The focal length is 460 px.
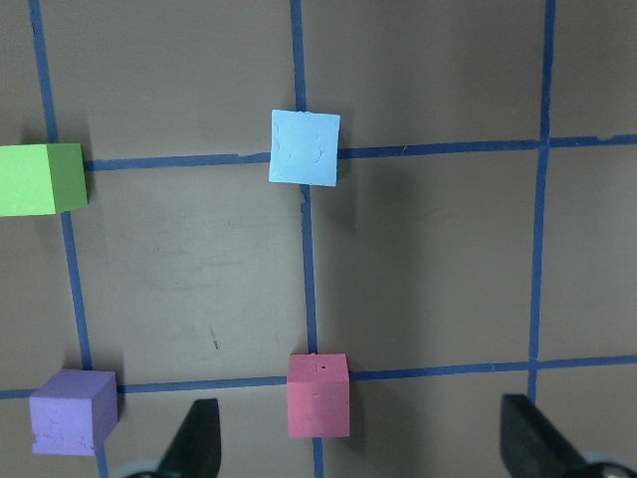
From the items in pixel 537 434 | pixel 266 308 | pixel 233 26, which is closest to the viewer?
pixel 537 434

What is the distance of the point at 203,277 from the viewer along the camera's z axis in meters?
0.47

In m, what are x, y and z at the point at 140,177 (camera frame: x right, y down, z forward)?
(-0.179, -0.060, 0.453)

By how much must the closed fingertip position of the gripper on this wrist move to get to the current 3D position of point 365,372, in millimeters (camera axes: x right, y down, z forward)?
(35, 87, 338)

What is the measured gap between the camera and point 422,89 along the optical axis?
0.44 metres

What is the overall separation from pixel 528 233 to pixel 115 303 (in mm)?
431

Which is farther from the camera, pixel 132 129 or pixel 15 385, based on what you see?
pixel 15 385

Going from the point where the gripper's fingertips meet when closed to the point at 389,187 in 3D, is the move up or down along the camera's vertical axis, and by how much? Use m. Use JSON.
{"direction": "up", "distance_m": 0.109}

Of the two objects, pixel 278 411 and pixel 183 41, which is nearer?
pixel 183 41

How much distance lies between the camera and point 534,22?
17.09 inches

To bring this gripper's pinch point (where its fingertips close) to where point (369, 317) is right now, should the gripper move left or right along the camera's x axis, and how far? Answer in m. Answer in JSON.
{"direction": "right", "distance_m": 0.038}

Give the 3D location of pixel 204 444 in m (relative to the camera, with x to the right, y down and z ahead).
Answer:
(-0.033, 0.057, 0.128)

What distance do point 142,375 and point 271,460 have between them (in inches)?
6.72

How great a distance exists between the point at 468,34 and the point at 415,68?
0.06 meters

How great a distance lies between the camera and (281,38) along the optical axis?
1.417 feet

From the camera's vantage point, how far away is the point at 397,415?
50.9 cm

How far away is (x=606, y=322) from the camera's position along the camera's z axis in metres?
0.49

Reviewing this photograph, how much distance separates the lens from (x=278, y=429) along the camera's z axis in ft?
1.67

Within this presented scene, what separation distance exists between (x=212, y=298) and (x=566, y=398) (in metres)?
0.40

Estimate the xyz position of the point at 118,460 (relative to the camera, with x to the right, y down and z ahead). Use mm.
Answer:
(-227, 247, 510)

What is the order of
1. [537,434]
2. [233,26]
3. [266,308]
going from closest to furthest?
[537,434]
[233,26]
[266,308]

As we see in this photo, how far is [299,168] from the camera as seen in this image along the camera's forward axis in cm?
39.7

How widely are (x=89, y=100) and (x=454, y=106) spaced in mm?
351

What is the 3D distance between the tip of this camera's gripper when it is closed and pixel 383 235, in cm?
32.0

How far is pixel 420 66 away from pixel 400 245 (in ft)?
0.57

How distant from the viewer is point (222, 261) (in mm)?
471

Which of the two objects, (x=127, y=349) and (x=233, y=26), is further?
(x=127, y=349)
